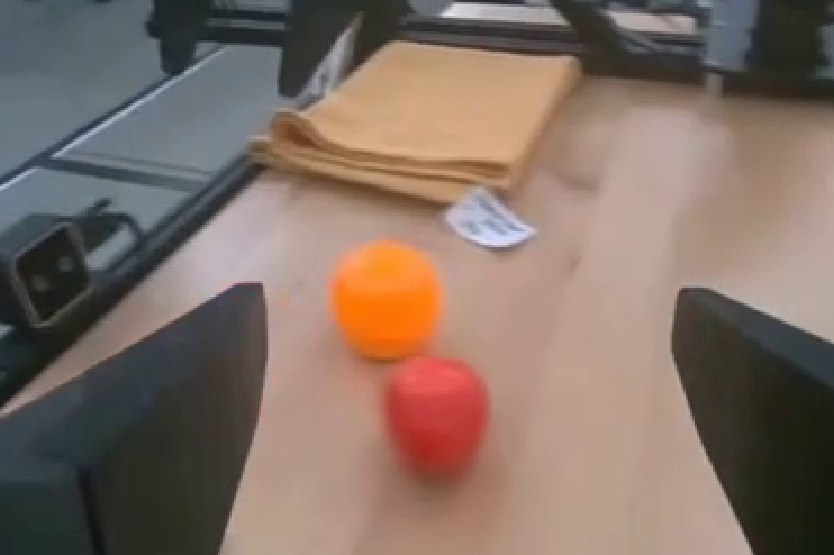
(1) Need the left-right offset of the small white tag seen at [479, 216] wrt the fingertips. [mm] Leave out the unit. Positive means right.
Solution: 34
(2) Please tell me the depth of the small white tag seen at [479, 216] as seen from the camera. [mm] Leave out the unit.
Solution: 447
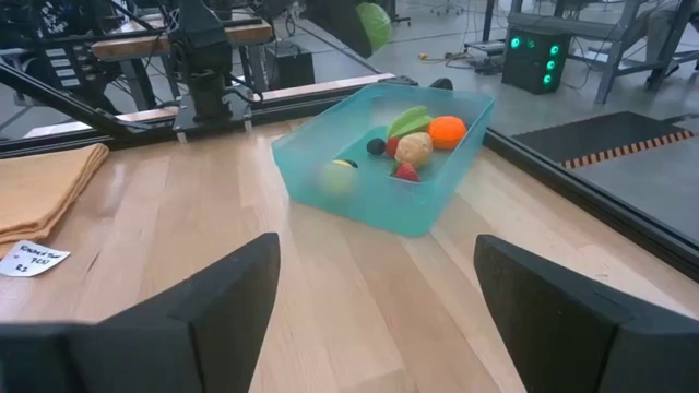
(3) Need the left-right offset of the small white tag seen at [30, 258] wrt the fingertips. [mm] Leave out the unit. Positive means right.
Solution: -324
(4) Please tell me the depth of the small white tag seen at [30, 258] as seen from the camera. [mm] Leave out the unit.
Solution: 344
